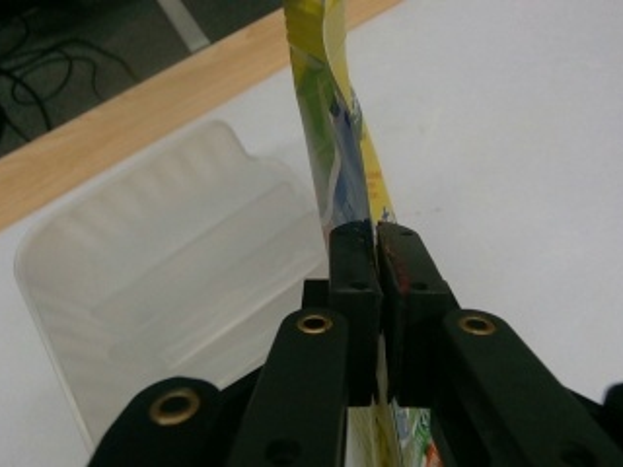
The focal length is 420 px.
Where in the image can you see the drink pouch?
(337,146)

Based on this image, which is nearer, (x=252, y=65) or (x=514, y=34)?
(x=514, y=34)

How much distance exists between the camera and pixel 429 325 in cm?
7.8

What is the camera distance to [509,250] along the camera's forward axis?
0.884 ft

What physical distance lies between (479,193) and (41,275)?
265 millimetres

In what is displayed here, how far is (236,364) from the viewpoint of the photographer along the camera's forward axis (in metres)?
0.257

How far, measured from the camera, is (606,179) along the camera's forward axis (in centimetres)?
28.1

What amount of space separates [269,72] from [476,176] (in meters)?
0.209

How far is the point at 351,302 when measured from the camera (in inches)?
3.12

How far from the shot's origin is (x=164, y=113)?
384 mm

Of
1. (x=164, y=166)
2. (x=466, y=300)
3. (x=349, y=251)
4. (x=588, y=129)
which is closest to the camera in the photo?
(x=349, y=251)

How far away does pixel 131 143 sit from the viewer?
374 mm

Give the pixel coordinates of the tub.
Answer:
[160,263]

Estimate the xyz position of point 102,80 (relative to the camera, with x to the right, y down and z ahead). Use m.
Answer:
(-0.649, -0.475, 1.335)

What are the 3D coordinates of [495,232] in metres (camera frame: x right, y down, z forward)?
(0.122, -0.001, 0.275)

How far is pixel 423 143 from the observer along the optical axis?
0.312 metres

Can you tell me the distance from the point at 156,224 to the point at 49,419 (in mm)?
138

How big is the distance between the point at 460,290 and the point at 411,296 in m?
0.202

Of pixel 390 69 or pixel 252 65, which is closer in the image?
pixel 390 69
